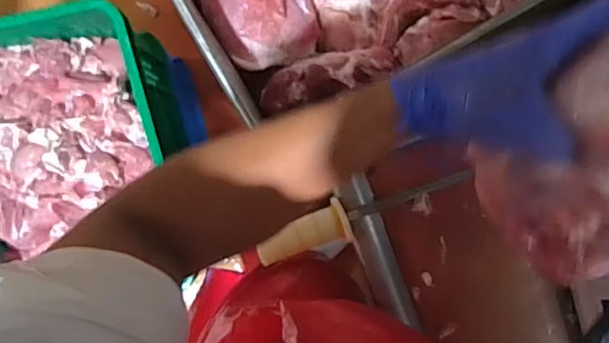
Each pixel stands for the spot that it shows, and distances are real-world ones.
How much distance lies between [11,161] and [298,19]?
1.900 ft

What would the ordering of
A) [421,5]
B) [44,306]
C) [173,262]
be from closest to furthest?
1. [44,306]
2. [173,262]
3. [421,5]

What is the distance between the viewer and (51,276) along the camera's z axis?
10.51 inches

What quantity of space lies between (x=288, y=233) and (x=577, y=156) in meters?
0.323

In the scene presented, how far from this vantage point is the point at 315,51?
2.917ft

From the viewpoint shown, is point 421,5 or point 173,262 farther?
point 421,5

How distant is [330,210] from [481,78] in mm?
278

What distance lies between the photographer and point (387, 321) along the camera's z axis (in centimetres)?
41.8

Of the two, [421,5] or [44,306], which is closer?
[44,306]

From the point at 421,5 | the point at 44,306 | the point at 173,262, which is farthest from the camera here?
the point at 421,5

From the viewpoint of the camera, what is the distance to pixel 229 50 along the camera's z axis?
86.4cm

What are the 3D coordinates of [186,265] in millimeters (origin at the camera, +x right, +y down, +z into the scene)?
(-77, 65, 361)

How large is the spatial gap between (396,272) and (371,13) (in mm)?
466

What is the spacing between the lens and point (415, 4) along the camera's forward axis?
0.836 metres

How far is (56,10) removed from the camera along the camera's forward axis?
932 mm

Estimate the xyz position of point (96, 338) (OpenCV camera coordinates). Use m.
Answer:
(-0.087, 0.072, 0.231)

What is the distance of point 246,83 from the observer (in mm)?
871

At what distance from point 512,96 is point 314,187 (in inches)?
5.54

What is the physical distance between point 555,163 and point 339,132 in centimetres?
13.8

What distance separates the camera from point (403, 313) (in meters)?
0.600

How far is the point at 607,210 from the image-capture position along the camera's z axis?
294 mm

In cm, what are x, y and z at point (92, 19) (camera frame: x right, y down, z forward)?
(-38.5, -27.8, 105.5)
